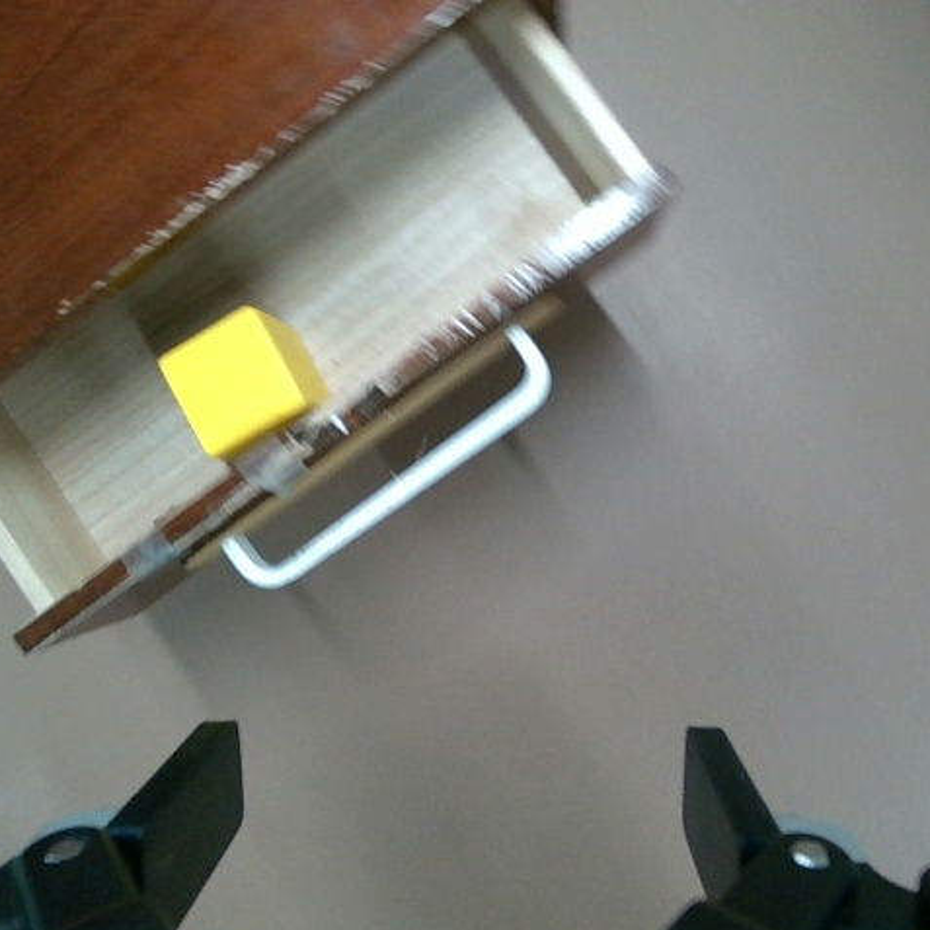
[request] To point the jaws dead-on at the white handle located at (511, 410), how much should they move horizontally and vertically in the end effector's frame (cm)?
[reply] 0.9 to the right; 6.7 up
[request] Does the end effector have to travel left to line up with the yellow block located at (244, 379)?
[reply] yep
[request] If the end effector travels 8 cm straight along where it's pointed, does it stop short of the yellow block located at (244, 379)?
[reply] yep
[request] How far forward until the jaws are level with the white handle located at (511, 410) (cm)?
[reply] 17.0
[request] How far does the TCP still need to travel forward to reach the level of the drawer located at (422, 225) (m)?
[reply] 0.213
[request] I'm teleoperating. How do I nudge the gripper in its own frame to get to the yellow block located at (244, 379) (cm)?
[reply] 10.2 to the left; 8.0 up; 16.1 forward
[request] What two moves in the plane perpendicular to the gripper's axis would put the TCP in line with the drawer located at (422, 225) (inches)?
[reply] 1.3 to the left; 6.0 up
